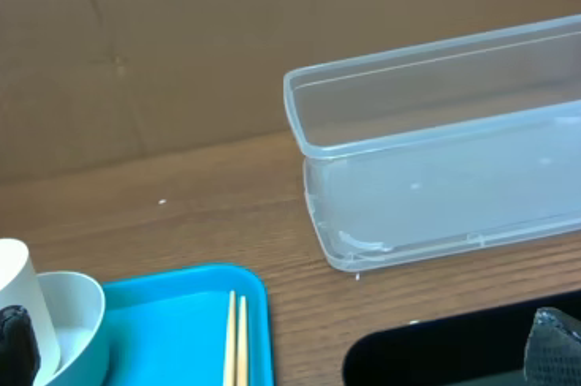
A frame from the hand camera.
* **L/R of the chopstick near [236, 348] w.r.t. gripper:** Left.
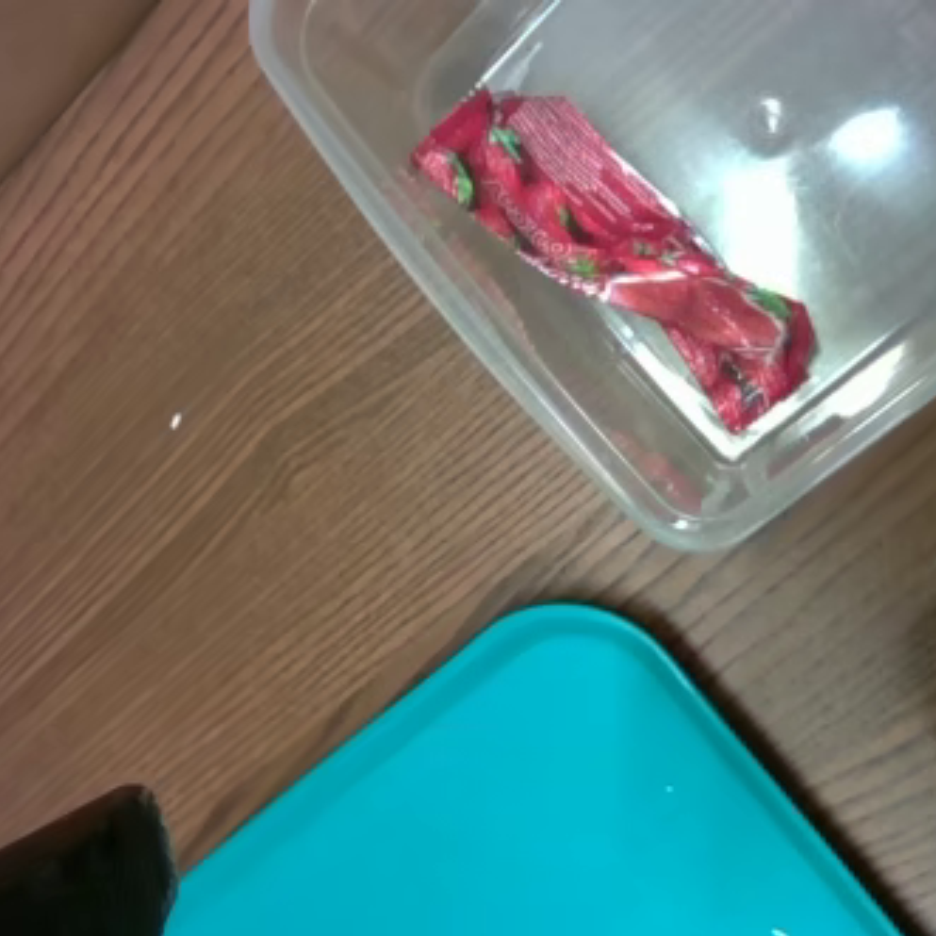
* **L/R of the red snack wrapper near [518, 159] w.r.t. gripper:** Left.
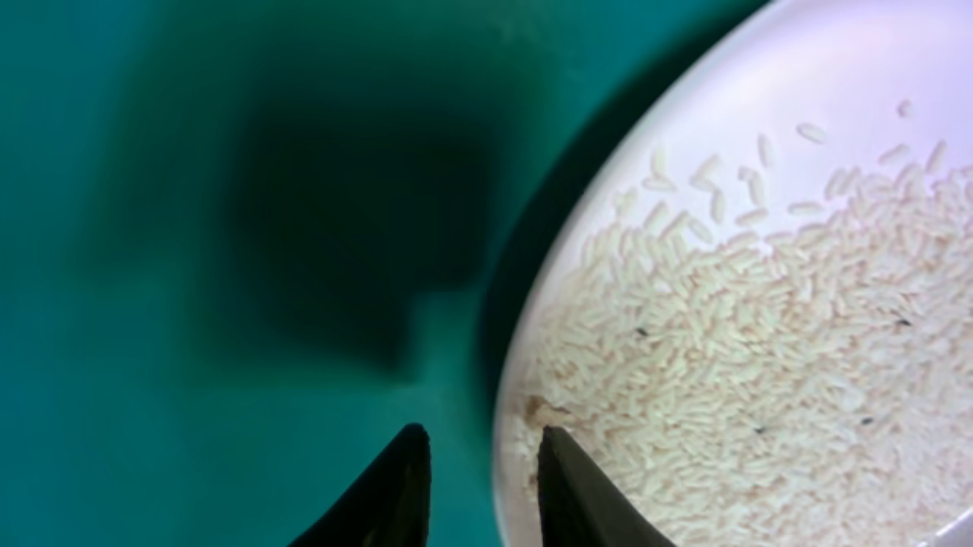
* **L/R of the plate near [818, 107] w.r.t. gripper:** Right.
